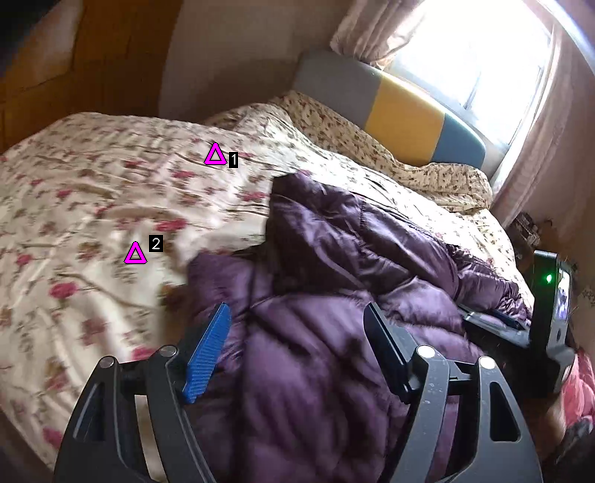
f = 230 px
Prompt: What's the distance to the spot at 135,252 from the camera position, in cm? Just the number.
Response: 16.0

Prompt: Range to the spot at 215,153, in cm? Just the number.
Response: 31.7

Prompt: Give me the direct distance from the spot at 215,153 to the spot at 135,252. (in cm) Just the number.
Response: 21.8

